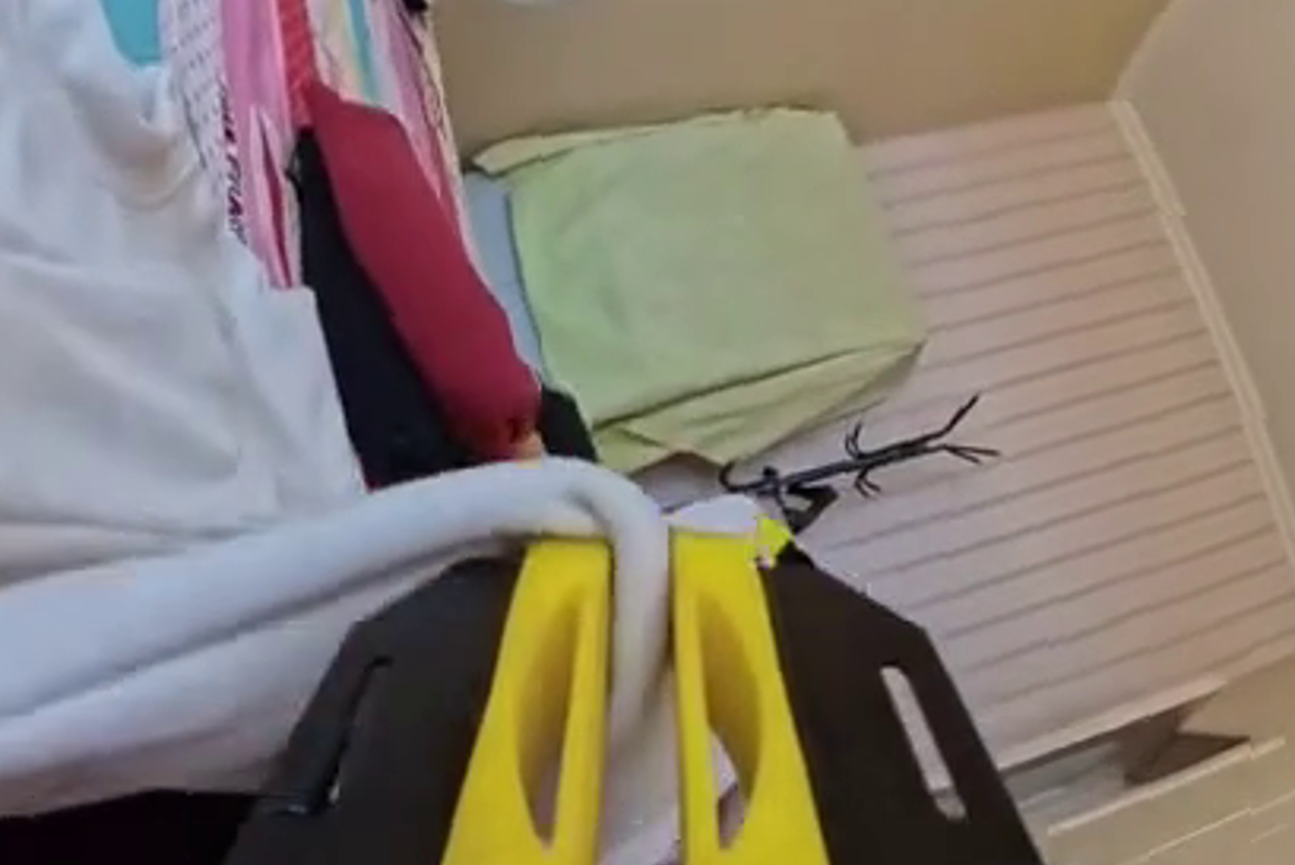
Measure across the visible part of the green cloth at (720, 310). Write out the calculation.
True span ≈ 101.6 cm
Edges: (659, 124), (766, 446)
Span in the image = √((766 − 659)² + (446 − 124)²) = 339 px
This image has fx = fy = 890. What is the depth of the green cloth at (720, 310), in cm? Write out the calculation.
Distance = focal length × true span ÷ span in the image = 890 × 101.6 ÷ 339 = 266.7 cm
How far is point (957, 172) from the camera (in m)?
2.93
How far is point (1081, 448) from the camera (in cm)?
273.7
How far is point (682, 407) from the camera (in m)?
2.46
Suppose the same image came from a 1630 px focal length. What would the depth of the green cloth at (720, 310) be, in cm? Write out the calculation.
Distance = focal length × true span ÷ span in the image = 1630 × 101.6 ÷ 339 = 488.5 cm
